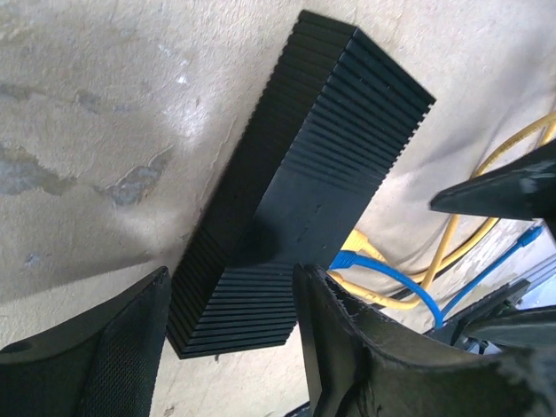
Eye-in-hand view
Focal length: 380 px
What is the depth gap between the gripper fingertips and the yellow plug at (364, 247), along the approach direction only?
5 centimeters
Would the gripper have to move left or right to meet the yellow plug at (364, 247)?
right
